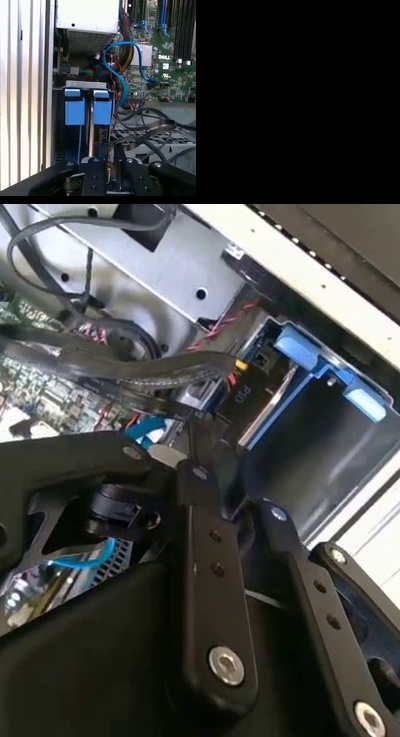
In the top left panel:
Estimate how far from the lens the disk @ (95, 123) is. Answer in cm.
About 17.9 cm.
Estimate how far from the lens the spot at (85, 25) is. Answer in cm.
About 15.9 cm.
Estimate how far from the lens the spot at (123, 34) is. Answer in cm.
About 24.4 cm.
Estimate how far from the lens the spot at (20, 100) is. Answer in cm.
About 30.6 cm.
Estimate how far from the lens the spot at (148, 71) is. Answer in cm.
About 32.8 cm.
